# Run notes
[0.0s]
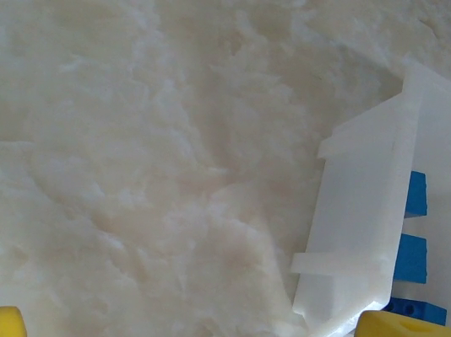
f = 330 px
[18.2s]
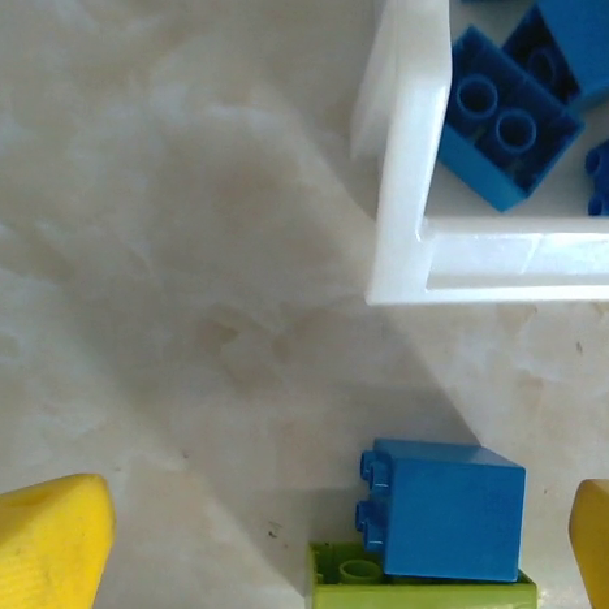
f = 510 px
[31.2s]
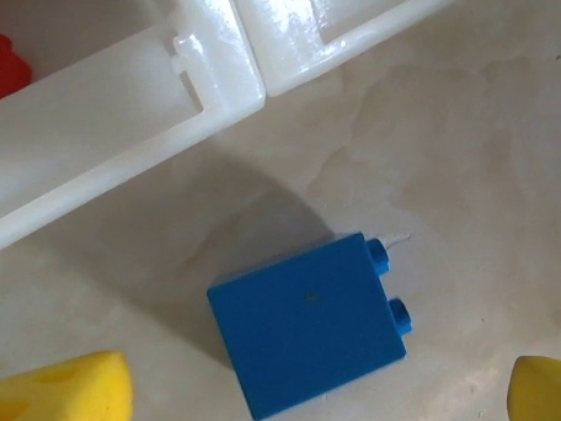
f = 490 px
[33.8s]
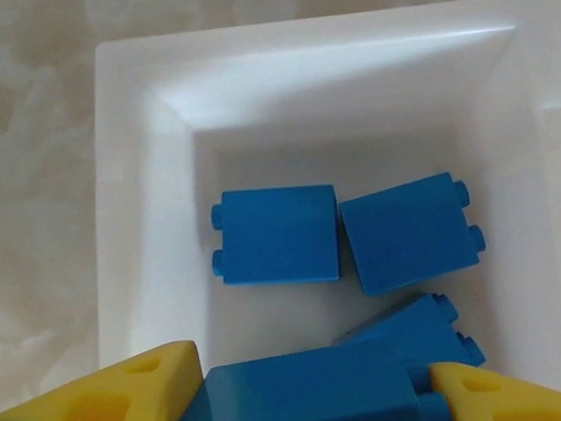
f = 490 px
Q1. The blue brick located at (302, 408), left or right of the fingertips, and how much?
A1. 0.3 cm to the left

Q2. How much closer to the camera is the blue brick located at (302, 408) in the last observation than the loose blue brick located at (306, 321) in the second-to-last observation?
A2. 3.9 cm

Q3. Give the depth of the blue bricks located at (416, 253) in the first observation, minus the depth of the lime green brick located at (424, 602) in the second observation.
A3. 8.8 cm

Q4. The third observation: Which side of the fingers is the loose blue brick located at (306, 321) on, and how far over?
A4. 0.3 cm to the left

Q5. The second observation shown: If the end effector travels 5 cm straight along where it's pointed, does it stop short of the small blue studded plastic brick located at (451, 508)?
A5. No

